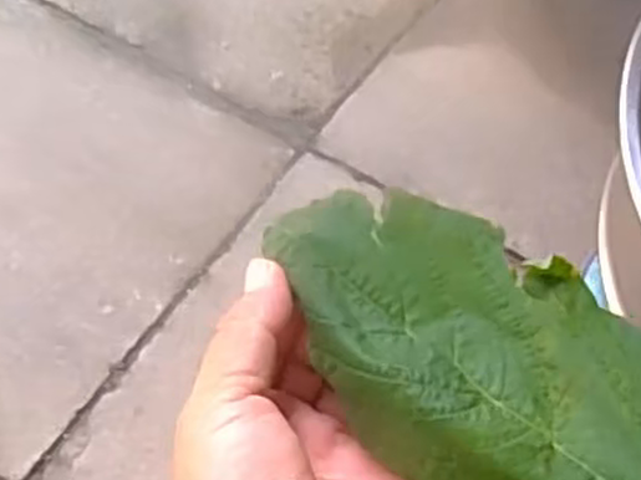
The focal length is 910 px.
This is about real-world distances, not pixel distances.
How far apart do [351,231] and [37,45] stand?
40.10 inches

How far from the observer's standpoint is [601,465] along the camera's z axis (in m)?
0.268

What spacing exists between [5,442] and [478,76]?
678mm

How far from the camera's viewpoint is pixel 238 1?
1.230m

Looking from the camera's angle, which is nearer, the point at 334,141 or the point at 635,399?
the point at 635,399

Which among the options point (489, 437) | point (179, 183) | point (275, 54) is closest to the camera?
point (489, 437)

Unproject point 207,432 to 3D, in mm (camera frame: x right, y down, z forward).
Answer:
(-32, 54, 256)

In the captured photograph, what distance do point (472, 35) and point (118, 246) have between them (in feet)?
1.663

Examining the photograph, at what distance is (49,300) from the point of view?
3.356 ft

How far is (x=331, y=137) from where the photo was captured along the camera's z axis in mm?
1107

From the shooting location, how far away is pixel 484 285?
294mm

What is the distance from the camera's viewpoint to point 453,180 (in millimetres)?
1046

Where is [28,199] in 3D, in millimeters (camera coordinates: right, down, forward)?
(-335, -44, 1099)

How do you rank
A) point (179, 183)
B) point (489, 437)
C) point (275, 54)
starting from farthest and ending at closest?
point (275, 54) > point (179, 183) > point (489, 437)

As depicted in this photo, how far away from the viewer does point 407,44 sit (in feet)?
3.843

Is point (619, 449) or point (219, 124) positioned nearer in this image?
point (619, 449)

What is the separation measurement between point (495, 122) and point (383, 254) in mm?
808

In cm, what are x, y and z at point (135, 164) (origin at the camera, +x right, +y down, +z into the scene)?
(-21.4, -8.6, 109.9)

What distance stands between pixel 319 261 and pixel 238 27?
37.69 inches

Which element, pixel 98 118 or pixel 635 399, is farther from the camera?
pixel 98 118

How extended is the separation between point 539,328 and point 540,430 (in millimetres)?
35

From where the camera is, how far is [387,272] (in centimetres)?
29.7

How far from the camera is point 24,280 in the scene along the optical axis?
3.396ft
